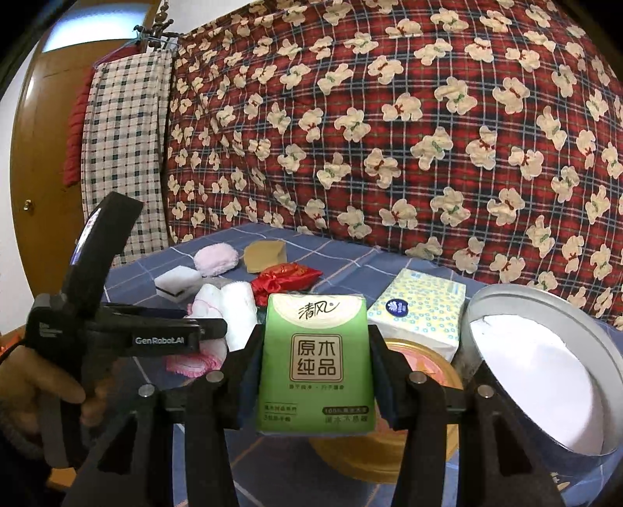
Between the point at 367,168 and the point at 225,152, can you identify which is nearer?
the point at 367,168

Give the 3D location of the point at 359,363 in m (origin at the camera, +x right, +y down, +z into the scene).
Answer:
(0.019, 0.040, 0.094)

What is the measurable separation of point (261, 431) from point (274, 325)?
0.158 ft

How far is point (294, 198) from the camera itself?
55.4 centimetres

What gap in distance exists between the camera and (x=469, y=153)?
312 millimetres

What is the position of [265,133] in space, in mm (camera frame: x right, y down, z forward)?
(-119, -329, 511)

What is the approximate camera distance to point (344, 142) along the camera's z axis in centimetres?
42.2

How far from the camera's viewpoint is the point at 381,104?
0.356 m

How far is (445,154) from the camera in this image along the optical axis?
33.6 centimetres

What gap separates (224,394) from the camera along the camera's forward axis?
7.1 cm

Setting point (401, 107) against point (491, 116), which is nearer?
point (491, 116)

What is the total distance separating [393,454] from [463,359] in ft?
0.335

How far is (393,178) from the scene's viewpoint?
408 millimetres

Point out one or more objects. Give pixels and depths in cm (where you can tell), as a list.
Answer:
- silver tin (545, 374)
- green tissue pack (314, 365): 9.3 cm
- gold round tin (384, 449): 9.7 cm

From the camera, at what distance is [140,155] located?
2.251ft

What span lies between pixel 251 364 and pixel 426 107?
0.449 metres

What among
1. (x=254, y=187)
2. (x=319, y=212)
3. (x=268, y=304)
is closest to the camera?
(x=268, y=304)

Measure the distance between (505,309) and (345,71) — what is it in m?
0.509
